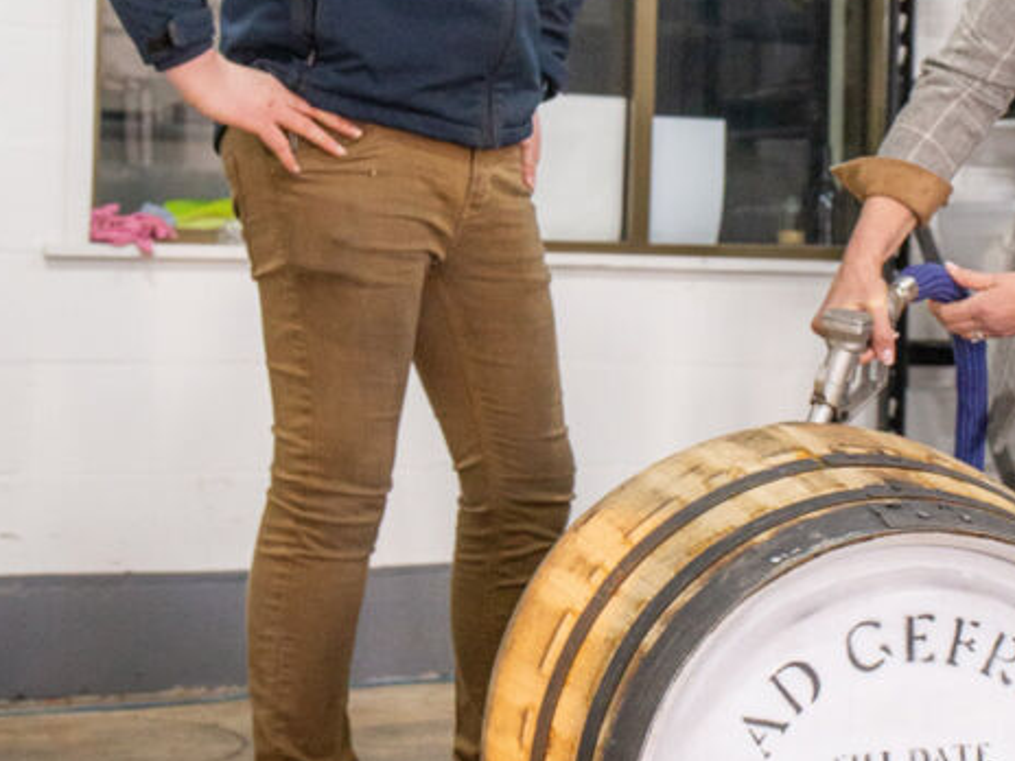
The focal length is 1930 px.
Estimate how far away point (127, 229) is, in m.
4.129
